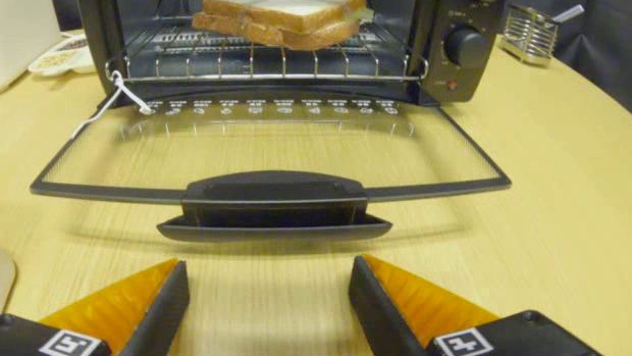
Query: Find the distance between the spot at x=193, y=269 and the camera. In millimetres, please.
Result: 151
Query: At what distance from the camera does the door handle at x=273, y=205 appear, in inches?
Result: 5.4
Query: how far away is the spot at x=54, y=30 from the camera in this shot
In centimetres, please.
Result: 34.1
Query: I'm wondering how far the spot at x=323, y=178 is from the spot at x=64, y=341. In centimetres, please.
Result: 12.4
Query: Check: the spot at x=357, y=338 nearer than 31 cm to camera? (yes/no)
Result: yes
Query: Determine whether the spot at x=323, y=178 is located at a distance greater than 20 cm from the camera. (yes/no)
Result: no
